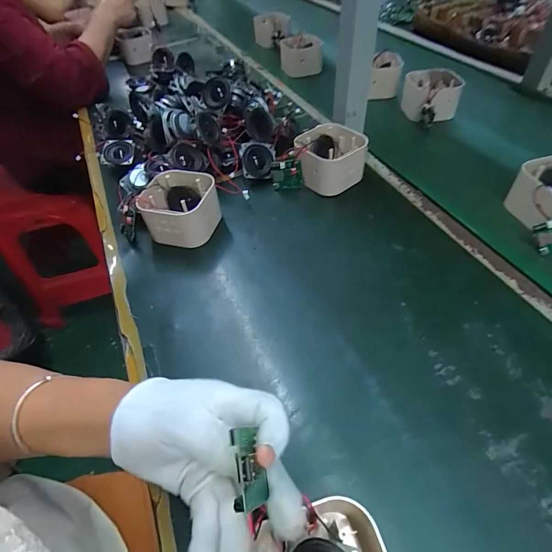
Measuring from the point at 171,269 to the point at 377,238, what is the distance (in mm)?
268

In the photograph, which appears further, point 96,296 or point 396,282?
point 96,296

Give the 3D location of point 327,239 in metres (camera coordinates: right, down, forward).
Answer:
(0.067, -0.048, 0.462)

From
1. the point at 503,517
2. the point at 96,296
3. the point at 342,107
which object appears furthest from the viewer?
the point at 96,296

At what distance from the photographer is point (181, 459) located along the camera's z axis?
0.822 ft

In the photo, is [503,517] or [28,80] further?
[28,80]

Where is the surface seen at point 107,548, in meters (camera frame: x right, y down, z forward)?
(-0.163, 0.263, 0.343)

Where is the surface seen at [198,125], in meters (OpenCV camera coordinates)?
(-0.114, -0.221, 0.522)

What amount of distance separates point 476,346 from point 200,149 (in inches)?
17.62

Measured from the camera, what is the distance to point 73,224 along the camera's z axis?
1.039 metres

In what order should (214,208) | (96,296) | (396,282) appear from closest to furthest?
1. (396,282)
2. (214,208)
3. (96,296)

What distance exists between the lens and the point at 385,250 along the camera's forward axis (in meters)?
0.440

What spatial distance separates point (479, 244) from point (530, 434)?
0.755 feet

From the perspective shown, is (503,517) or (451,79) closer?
(503,517)

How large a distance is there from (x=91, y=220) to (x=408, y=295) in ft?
3.177

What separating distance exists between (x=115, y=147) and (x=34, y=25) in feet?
1.223

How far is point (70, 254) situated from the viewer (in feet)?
3.599

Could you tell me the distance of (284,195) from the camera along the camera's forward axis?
534 millimetres

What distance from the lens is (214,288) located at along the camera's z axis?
428mm

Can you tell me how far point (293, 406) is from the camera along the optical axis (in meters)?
0.331

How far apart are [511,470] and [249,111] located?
0.554 m

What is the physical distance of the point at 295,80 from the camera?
86.9 cm

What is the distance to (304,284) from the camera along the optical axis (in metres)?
0.418
